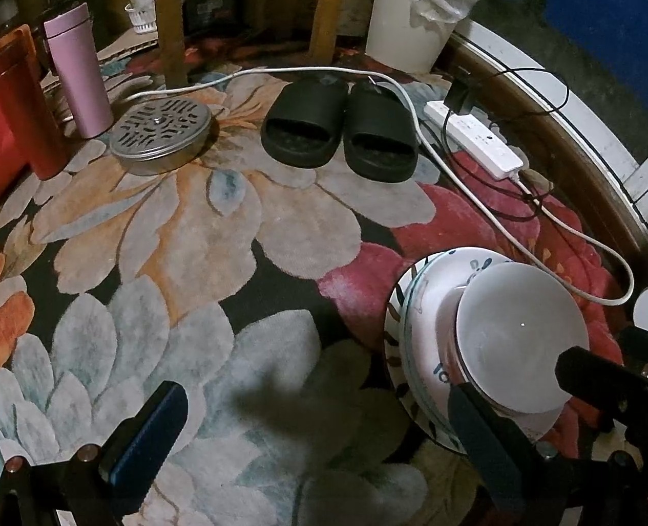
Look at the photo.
- camera range to point (93,459): 6 centimeters
- distance camera to point (113,246): 28 centimeters
- point (141,164) observed depth: 31 centimeters
- farther item, point (163,105) vs point (138,370): point (163,105)
- camera range to point (121,297): 25 centimeters
- point (450,288) depth value: 28 centimeters
- real distance point (141,164) to point (113,246): 10 centimeters
